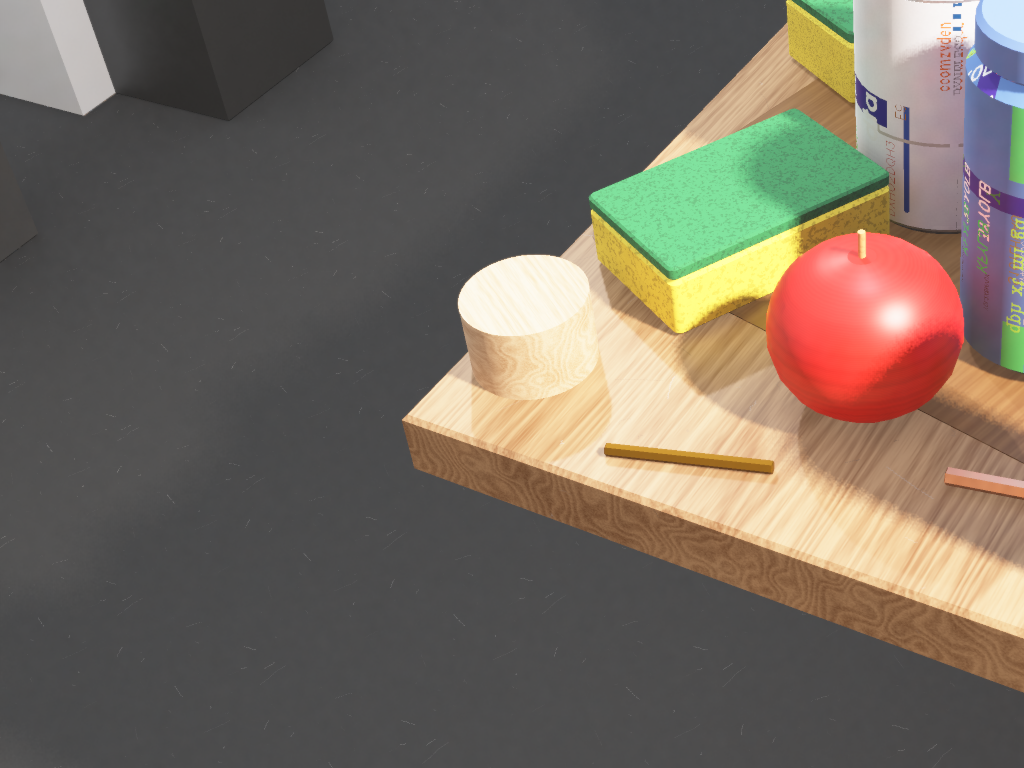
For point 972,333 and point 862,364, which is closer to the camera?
point 862,364

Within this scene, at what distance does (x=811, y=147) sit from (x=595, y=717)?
29.25 inches

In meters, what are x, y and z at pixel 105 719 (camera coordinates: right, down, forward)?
(-0.344, 0.284, 1.389)

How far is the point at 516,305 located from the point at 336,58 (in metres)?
1.68

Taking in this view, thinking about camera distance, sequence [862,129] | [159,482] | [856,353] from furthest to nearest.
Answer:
[159,482]
[862,129]
[856,353]

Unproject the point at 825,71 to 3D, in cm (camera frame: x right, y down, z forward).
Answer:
(14.4, -14.4, 75.4)

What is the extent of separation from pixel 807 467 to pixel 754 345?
7.1cm

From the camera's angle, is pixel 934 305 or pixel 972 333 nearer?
pixel 934 305

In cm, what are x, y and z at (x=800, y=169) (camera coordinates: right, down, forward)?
(11.5, -8.5, 65.3)

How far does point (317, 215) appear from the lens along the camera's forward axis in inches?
76.18

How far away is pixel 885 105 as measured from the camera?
24.94 inches

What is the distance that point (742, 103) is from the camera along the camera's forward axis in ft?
2.50

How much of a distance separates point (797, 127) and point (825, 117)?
69mm

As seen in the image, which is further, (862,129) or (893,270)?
(862,129)

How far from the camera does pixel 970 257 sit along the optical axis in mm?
575

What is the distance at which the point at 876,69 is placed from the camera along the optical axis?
0.63 metres

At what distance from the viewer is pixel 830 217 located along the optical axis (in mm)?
639

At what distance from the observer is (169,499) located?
5.218 feet

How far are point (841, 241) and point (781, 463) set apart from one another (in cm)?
8.0

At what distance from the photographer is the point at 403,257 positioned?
1842mm

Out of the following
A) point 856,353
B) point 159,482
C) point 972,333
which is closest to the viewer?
point 856,353

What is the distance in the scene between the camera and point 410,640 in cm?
140.3

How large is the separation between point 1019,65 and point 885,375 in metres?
0.11
